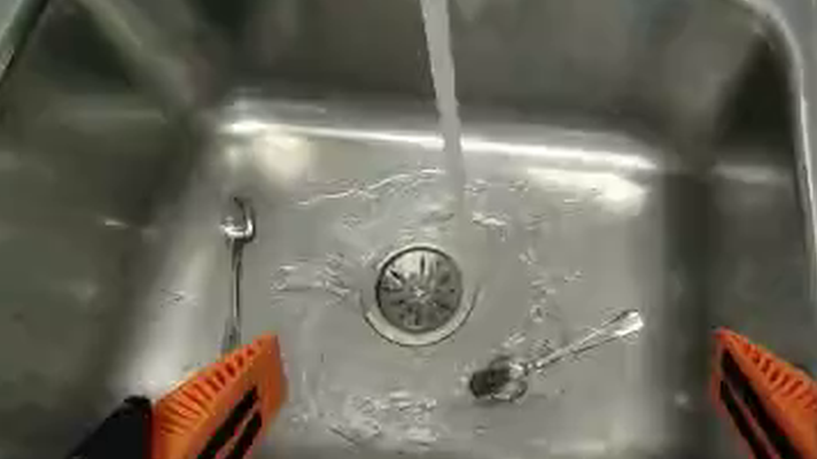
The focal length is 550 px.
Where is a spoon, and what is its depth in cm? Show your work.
Pixel: (506, 375)
Edges: (472, 390), (640, 329)
Size in pixels = √((640 - 472)² + (390 - 329)²) = 179 px
Physical size ≈ 16.5 cm
Depth = focal length × physical size / size in pixels = 550 × 16.5 / 179 = 50.7 cm
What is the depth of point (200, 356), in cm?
51.3
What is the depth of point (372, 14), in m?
0.460
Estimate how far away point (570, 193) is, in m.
0.549
